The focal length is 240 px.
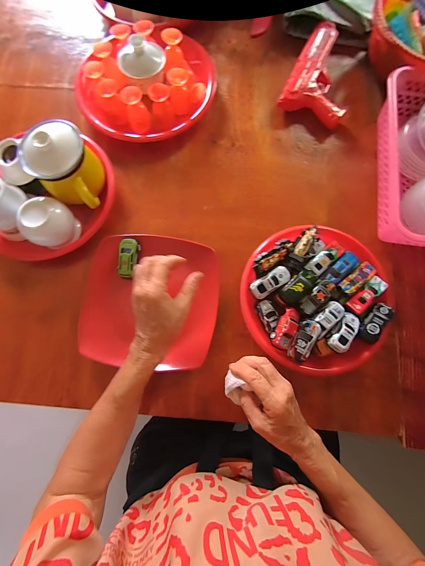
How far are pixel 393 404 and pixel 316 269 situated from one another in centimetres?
23.7

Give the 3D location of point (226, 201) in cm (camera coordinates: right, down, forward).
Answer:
(2.6, -14.7, 42.5)

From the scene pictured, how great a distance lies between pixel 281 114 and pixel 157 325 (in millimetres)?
466

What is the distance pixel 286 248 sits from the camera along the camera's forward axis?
0.37 metres

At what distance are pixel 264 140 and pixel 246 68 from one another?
0.17 metres

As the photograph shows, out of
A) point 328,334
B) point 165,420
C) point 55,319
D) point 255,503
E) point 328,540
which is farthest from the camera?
point 165,420

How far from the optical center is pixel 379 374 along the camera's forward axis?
370 mm

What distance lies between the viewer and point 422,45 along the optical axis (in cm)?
39.7

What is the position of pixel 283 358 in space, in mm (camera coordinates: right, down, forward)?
(106, 112, 350)

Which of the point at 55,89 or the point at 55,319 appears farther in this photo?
the point at 55,89

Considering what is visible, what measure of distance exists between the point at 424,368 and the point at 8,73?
3.110 ft

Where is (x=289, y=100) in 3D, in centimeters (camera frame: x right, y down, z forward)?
(14.1, -33.7, 43.6)

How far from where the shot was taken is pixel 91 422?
0.902 feet

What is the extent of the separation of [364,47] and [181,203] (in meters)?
0.50

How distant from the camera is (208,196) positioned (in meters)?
0.43

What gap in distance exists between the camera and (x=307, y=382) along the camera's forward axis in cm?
36.9

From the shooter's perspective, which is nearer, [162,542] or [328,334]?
[162,542]

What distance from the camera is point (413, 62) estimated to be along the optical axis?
38.7 centimetres

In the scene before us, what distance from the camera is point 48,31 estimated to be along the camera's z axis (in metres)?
0.51

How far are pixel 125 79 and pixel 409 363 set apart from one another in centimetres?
68.8

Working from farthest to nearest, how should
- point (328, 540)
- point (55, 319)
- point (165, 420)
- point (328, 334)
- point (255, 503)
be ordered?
point (165, 420) → point (55, 319) → point (328, 334) → point (255, 503) → point (328, 540)

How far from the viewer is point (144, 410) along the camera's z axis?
35.6 cm

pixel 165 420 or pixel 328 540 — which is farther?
pixel 165 420
